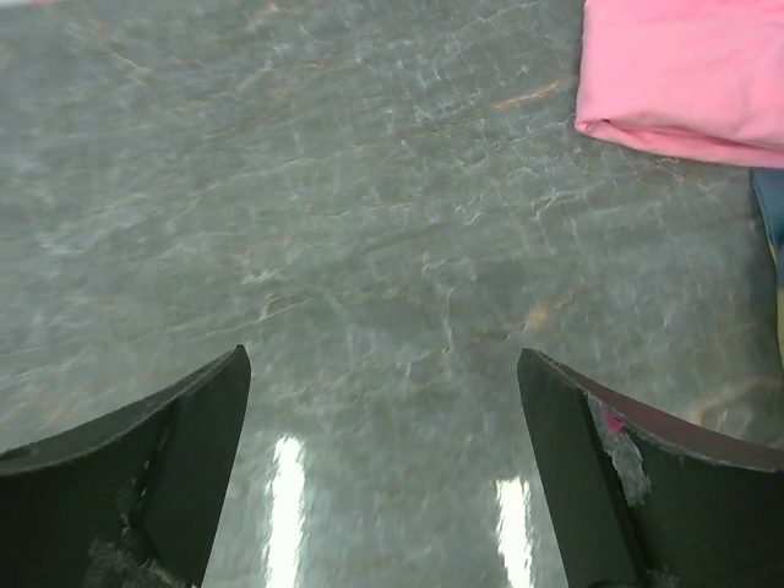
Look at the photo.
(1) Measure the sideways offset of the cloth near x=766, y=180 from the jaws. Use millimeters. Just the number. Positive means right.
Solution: +257
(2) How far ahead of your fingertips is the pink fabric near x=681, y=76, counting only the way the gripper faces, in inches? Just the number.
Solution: 9.1
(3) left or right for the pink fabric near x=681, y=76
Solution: right
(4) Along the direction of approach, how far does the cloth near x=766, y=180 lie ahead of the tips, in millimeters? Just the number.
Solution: 183
